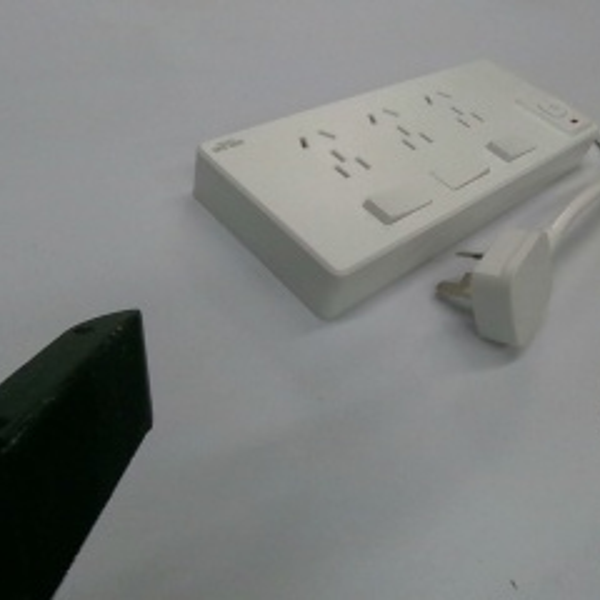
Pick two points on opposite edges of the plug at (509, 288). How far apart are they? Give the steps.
True span ≈ 4.3 cm
Edges: (438, 288), (551, 288)
Apparent span = 551 - 438 = 113 px
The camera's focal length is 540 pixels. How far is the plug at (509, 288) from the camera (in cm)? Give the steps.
Depth = focal length × true span / apparent span = 540 × 4.3 / 113 = 20.5 cm
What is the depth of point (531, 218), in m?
0.27
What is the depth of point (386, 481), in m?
0.17
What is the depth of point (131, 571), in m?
0.14
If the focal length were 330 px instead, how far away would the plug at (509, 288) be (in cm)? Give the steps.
Depth = focal length × true span / apparent span = 330 × 4.3 / 113 = 12.6 cm
